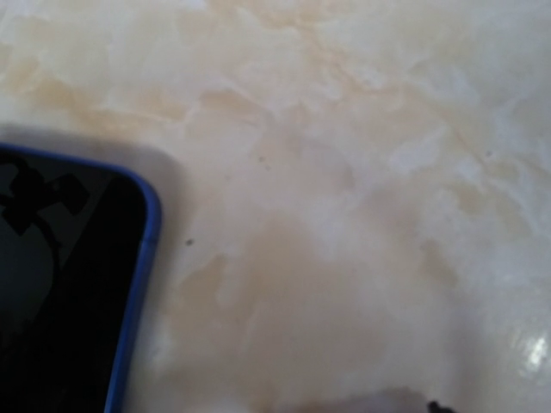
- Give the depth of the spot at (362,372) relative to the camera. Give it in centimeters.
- Approx. 9.9cm.
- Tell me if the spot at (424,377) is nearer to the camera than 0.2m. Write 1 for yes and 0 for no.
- 1
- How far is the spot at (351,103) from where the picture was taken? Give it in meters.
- Approx. 0.109m.
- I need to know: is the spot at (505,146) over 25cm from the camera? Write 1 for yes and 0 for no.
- 0
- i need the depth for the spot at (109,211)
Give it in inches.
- Approx. 3.9in.
